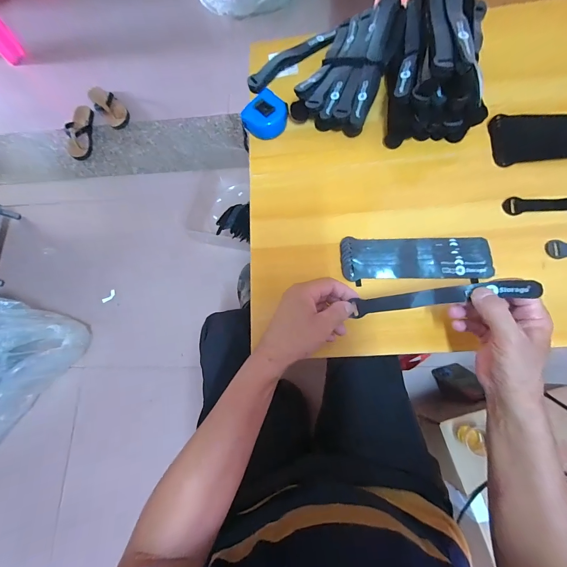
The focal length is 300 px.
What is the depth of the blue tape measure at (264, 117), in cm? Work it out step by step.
Opposite edges: (250, 134), (283, 101)
Physical span ~ 7.9 cm
Span in pixels = sqrt((283 - 250)**2 + (134 - 101)**2) = 47 px
Distance = focal length * physical span / span in pixels = 300 * 7.9 / 47 = 50.4 cm
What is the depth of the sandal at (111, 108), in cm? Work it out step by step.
Opposite edges: (91, 88), (126, 125)
Physical span ~ 20.3 cm
Span in pixels = sqrt((126 - 91)**2 + (125 - 88)**2) = 51 px
Distance = focal length * physical span / span in pixels = 300 * 20.3 / 51 = 119.4 cm
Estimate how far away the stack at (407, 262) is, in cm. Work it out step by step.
Opposite edges: (340, 259), (492, 259)
Physical span ~ 21.6 cm
Span in pixels = 492 - 340 = 152 px
Distance = focal length * physical span / span in pixels = 300 * 21.6 / 152 = 42.6 cm
